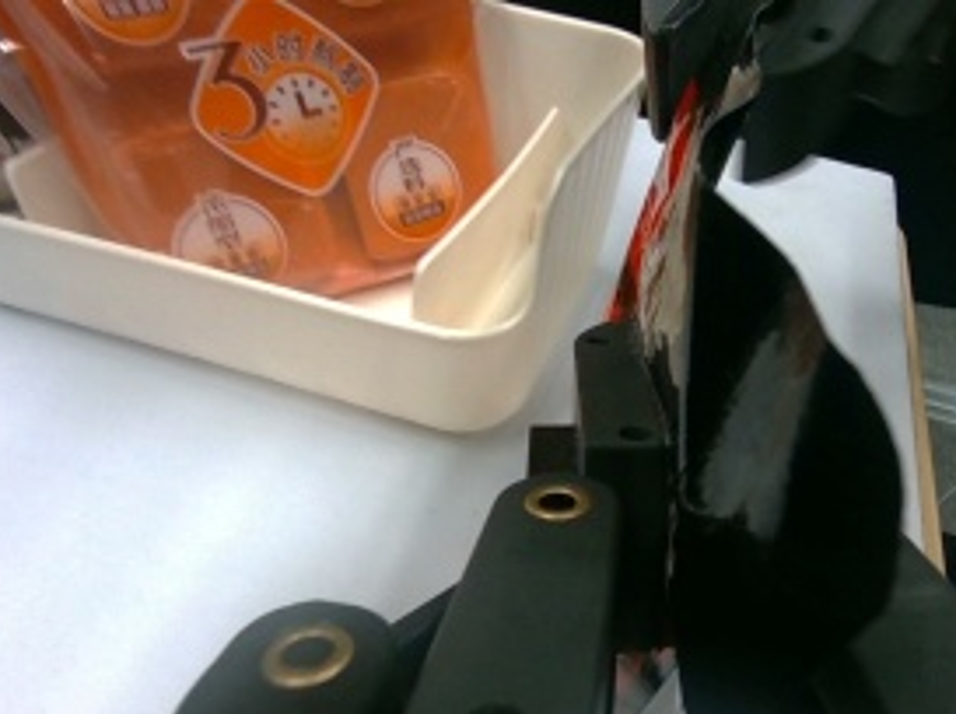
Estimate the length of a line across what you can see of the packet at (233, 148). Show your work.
Physical size ≈ 13.7 cm
Endpoints: (68, 148), (492, 148)
Size in pixels = 492 - 68 = 424 px
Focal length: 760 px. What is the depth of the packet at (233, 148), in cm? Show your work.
Depth = focal length * physical size / size in pixels = 760 * 13.7 / 424 = 24.6 cm
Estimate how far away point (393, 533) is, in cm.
22.7
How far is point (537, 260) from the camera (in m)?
0.205
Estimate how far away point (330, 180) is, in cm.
25.7
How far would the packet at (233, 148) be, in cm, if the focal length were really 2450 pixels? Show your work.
Depth = focal length * physical size / size in pixels = 2450 * 13.7 / 424 = 79.2 cm
